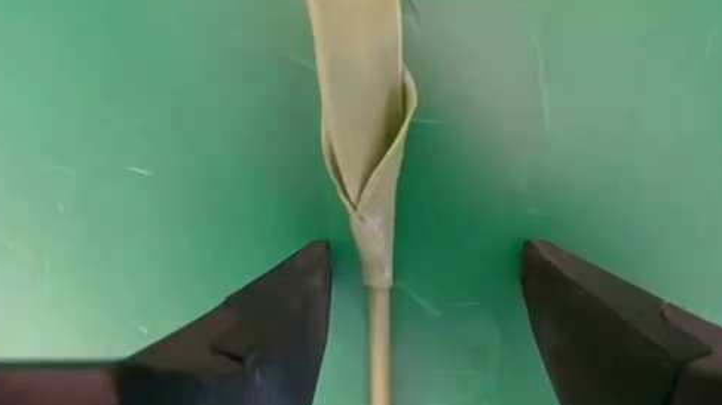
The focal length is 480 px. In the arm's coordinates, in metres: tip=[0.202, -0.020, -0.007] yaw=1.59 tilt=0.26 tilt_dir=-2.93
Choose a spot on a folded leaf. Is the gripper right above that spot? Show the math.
Folded leaf: pixel (361, 51)
Spot straight below the gripper: (428, 256)
Error right in the image ≈ -0.015 m
Error up in the image ≈ 0.045 m
Image right, in the arm's axes = (cos(yaw), sin(yaw)) = (cos(1.59), sin(1.59)) = (-0.019, 1.000)
Image up, in the arm's axes = (-sin(yaw), cos(yaw)) = (-1.000, -0.019)
Move = error right × image right + error up × image up = -0.015 × (-0.019, 1.000) + 0.045 × (-1.000, -0.019) = (-0.045, -0.016) m
Goal = tip + move = (0.202, -0.020) + (-0.045, -0.016) = (0.157, -0.036) m
Length of the move = √((-0.045)² + (-0.016)²) = 0.048 m
Lined up (within 0.02 m)? 0.048 ≥ 0.02, so no
